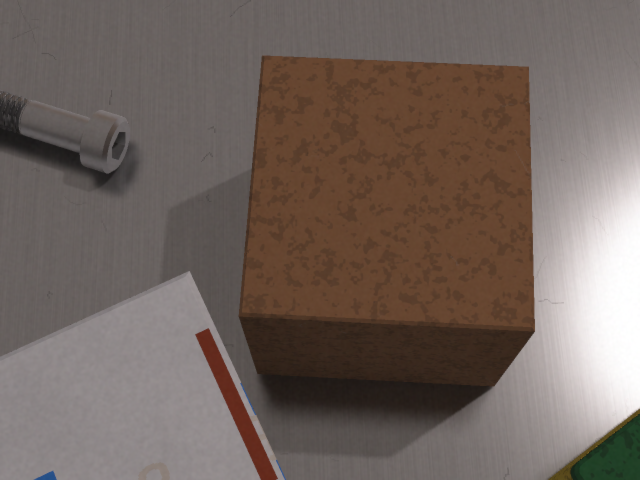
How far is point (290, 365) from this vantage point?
27.3cm

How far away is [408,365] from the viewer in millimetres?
265

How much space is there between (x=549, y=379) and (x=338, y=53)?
127 millimetres

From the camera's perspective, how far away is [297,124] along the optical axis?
0.805ft

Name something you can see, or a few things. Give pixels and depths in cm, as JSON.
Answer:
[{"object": "box", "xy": [389, 221], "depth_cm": 23.6}]

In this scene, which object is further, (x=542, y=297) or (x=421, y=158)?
(x=542, y=297)

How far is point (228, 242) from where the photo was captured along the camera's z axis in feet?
0.99

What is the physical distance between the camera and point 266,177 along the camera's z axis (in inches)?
9.45

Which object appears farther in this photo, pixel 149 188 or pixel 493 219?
pixel 149 188

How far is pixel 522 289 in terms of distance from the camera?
0.23 meters

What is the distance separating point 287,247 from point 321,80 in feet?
0.15

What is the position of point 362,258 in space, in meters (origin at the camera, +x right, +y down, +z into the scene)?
(0.010, 0.004, 0.232)

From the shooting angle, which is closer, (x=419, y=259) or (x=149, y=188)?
(x=419, y=259)

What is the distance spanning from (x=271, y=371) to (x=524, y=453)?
77 mm

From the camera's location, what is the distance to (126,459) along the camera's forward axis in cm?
11.2

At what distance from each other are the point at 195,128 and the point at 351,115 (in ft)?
0.28

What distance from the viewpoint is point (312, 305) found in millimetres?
228

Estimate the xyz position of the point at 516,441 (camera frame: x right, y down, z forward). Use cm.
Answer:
(5.7, 5.8, 27.8)
